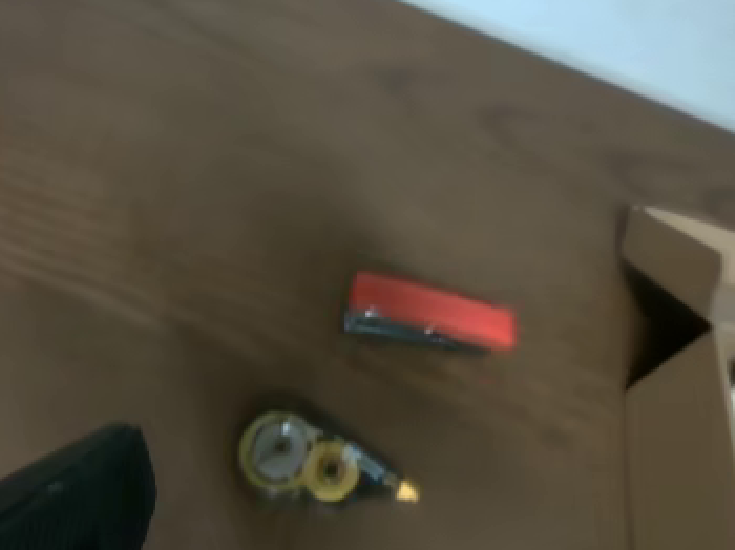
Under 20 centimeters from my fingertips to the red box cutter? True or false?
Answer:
False.
